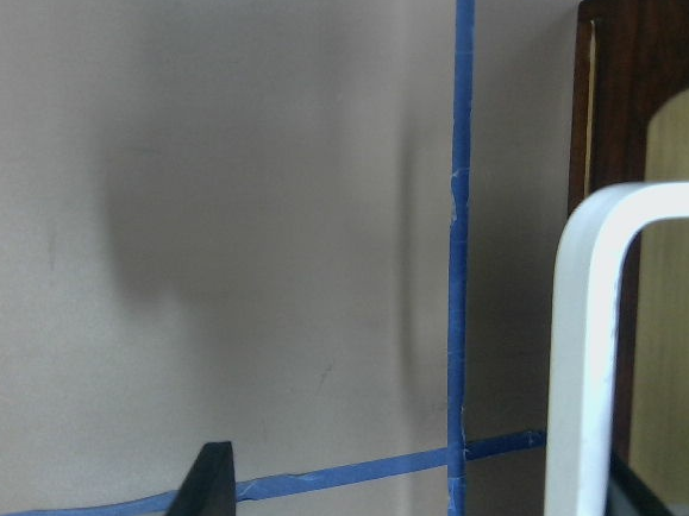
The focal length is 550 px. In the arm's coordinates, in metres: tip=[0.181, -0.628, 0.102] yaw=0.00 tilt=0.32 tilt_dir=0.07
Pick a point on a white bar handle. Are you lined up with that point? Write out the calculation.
White bar handle: pixel (602, 227)
Where the gripper would land: (313, 356)
Gap right in the image ≈ 0.050 m
Gap up in the image ≈ 0.064 m
Image right, in the arm's axes = (cos(yaw), sin(yaw)) = (cos(0.00), sin(0.00)) = (1.000, 0.000)
Image up, in the arm's axes = (-sin(yaw), cos(yaw)) = (0.000, 1.000)
Move = gap right * image right + gap up * image up = 0.050 * (1.000, 0.000) + 0.064 * (0.000, 1.000) = (0.050, 0.064) m
New position = tip + move = (0.181, -0.628) + (0.050, 0.064) = (0.231, -0.564) m
Distance to move = sqrt(0.050^2 + 0.064^2) = 0.081 m
Lined up (within 0.02 m)? 0.081 >= 0.02, so no
